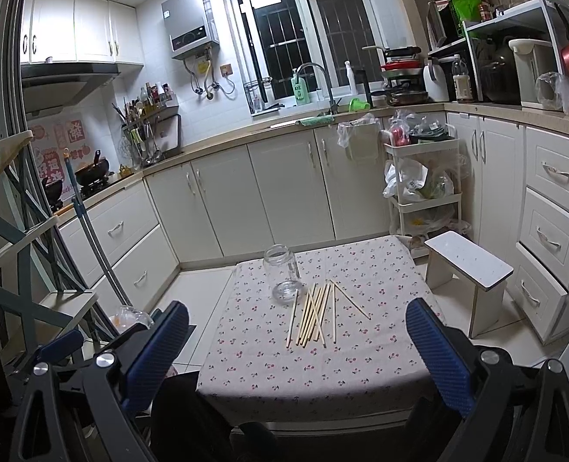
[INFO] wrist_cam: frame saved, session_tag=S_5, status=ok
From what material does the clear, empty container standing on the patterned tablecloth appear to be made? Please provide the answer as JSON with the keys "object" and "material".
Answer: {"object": "clear container", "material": "glass or clear plastic"}
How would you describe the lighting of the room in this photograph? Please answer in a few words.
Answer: Bright, fairly even indoor lighting
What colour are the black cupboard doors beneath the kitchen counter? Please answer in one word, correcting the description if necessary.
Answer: White
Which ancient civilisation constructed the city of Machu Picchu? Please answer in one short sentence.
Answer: Machu Picchu was constructed by the Inca civilisation.
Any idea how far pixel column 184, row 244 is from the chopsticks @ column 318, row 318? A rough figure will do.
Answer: Roughly 1.4m.
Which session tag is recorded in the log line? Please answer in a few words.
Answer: The session tag is S_5
